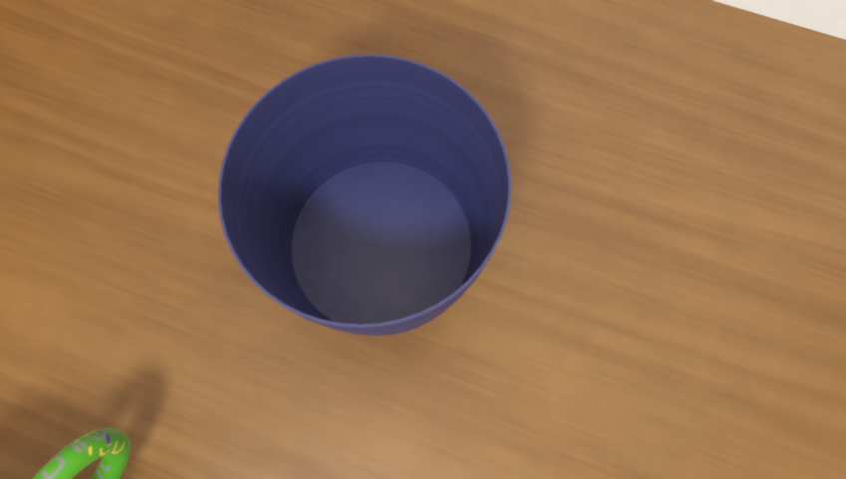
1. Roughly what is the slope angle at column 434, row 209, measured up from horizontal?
0°
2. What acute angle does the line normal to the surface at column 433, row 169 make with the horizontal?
9°
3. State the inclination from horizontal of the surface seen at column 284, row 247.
82°
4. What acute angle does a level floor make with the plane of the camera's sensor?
17°
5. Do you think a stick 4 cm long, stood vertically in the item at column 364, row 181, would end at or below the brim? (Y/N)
Y
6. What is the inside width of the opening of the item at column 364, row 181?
10 cm
